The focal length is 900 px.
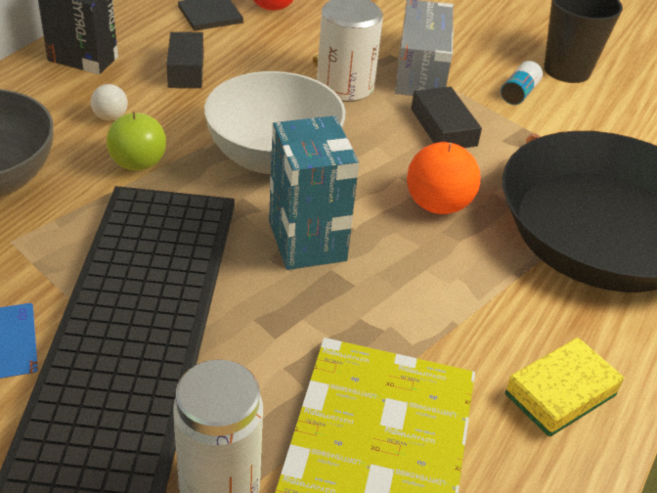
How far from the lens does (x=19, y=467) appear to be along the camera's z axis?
27.43 inches

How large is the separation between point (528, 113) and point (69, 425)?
69.5 cm

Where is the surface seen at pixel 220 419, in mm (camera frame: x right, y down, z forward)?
(-74, 118, 615)

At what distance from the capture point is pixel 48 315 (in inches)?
32.96

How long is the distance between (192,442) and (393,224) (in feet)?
1.347

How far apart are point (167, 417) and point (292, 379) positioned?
0.119m

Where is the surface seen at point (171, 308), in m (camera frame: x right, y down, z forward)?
(-0.145, 0.058, 0.832)

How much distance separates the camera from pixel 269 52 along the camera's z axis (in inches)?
47.70

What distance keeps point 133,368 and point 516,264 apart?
40.6 cm

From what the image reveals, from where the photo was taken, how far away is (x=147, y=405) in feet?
2.458

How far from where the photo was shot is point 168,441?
728 millimetres

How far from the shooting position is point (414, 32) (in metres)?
1.139

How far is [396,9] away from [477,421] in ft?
2.410

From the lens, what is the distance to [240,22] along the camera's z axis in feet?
4.136

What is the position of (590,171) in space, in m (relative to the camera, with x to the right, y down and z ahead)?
(0.302, -0.087, 1.054)

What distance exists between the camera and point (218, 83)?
1147 millimetres

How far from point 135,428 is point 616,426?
41.2 centimetres

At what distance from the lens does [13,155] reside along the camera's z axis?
3.280 feet
